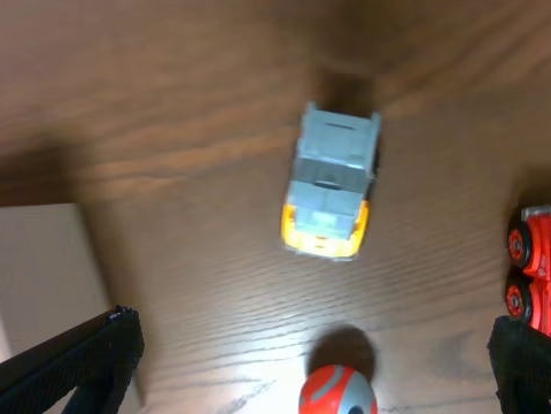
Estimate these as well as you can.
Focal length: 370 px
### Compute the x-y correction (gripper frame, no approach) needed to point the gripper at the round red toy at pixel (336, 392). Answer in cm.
1.6cm right, 15.3cm down

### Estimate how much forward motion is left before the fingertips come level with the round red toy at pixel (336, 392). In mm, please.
about 108mm

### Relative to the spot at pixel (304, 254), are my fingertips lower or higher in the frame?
lower

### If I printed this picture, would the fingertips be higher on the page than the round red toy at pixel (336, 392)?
yes

